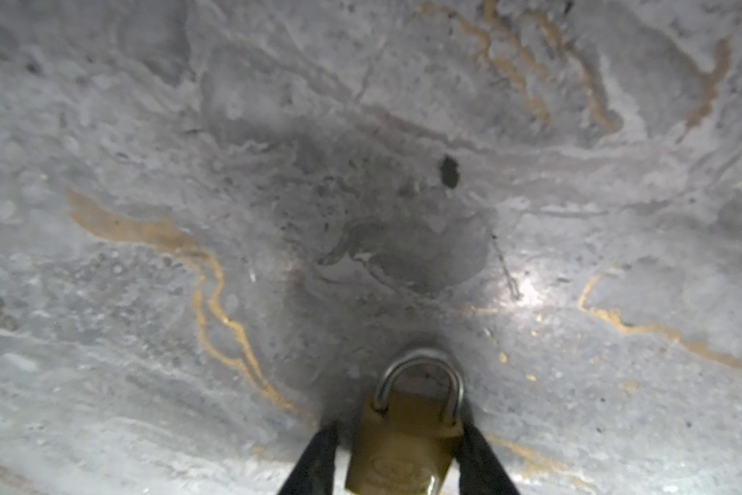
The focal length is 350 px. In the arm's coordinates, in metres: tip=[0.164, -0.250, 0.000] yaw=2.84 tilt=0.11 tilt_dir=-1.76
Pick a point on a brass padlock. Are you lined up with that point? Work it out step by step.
Brass padlock: pixel (401, 458)
Going straight down, the gripper lands at: (394, 450)
Offset right in the picture ≈ 0.002 m
Offset up in the picture ≈ 0.007 m (measured in the arm's xy plane; from this camera angle, the point appears below the landing spot)
Picture right, in the arm's axes = (cos(yaw), sin(yaw)) = (cos(2.84), sin(2.84)) = (-0.955, 0.297)
Picture up, in the arm's axes = (-sin(yaw), cos(yaw)) = (-0.297, -0.955)
Move = offset right * picture right + offset up * picture up = 0.002 * (-0.955, 0.297) + 0.007 * (-0.297, -0.955) = (-0.004, -0.006) m
New position = tip + move = (0.164, -0.250) + (-0.004, -0.006) = (0.160, -0.256) m
Distance to move = sqrt((-0.004)^2 + (-0.006)^2) = 0.007 m
Lined up (within 0.02 m)? 0.007 < 0.02, so yes
